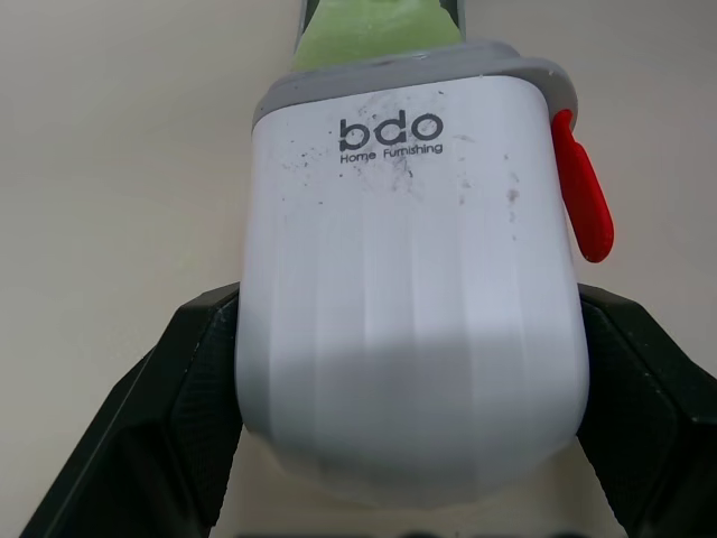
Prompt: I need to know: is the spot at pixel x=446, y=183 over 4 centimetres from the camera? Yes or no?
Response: yes

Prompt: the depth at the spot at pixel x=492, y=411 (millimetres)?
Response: That's 63 millimetres.

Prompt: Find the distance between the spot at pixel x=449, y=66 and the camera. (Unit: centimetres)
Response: Estimated at 8.3 centimetres.

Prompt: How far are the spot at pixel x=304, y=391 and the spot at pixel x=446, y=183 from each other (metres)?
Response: roughly 0.041 metres

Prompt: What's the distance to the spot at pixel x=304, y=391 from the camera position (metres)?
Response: I'd say 0.067 metres.

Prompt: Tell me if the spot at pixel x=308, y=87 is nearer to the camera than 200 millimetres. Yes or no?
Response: yes

